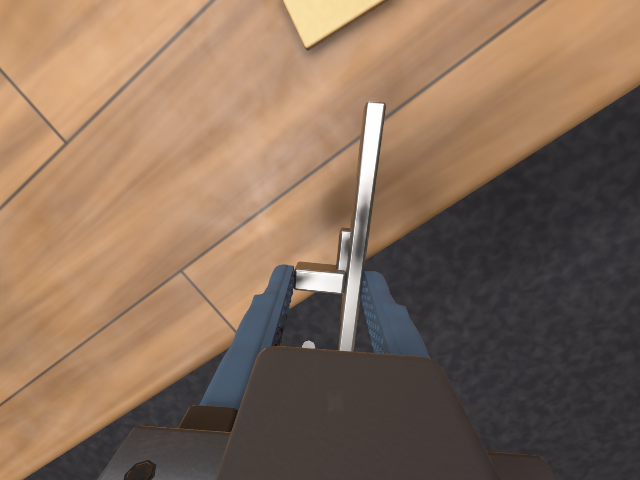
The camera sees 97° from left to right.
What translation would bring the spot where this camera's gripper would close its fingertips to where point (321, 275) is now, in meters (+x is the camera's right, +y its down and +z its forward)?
(-0.004, -0.004, -0.006)

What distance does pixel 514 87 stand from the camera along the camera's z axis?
0.212 metres

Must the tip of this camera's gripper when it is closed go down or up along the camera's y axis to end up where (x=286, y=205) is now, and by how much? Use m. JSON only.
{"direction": "up", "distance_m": 0.054}

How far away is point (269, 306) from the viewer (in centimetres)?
11.8

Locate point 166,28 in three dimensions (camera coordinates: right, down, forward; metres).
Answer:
(-0.114, -0.158, 0.211)

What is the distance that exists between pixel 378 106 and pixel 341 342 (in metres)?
0.133

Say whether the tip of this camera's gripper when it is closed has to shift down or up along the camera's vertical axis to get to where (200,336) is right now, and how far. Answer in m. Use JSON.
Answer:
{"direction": "down", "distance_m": 0.073}

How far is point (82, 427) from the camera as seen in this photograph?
0.327 m

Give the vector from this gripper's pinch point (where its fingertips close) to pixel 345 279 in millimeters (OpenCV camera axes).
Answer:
(10, -1, -4)

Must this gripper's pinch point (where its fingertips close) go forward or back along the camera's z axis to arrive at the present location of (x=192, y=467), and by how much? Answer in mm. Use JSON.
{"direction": "back", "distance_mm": 118}

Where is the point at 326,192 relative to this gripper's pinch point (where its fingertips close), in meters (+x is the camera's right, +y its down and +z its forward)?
(0.001, -0.064, 0.073)

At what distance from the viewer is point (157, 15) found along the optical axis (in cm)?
20.8

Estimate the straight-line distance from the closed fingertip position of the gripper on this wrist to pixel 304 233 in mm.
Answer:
91

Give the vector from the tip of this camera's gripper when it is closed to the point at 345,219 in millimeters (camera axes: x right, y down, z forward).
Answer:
(17, -42, 79)

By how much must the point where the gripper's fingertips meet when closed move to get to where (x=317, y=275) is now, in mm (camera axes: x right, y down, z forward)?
(-6, -4, -6)

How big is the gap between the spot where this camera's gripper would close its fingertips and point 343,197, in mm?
96

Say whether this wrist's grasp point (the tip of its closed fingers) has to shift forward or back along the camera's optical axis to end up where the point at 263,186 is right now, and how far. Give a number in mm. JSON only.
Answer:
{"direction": "forward", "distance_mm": 74}

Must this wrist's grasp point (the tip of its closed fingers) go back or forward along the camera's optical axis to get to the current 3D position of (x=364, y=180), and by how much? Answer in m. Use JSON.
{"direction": "back", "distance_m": 0.022}

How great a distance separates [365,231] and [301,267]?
0.139ft
